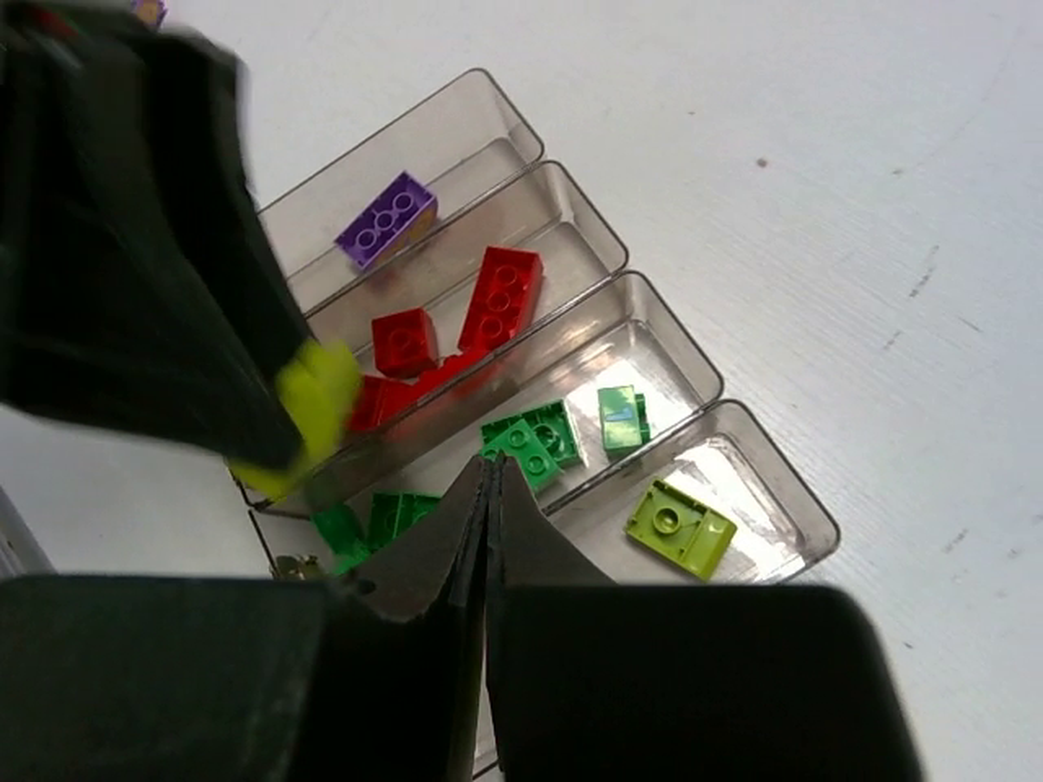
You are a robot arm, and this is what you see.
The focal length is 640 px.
Q1. If a robot misplaced the yellow-green lego at x=675, y=525 onto the purple plastic brick at x=400, y=215's location, which direction in the image fixes it, right or left?
A1. right

Q2. If this photo were flipped top-to-bottom, which side of the purple plastic brick at x=400, y=215 would the yellow-green lego at x=675, y=525 be on: right or left?
A2. right

